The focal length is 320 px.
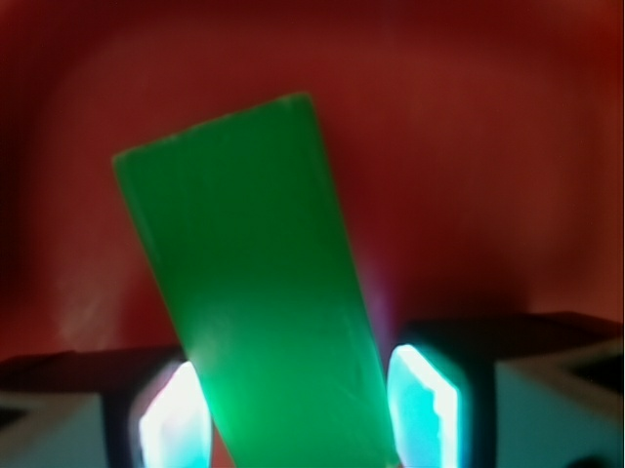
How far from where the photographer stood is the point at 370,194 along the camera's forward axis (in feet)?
0.246

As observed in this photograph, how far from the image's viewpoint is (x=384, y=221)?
0.076m
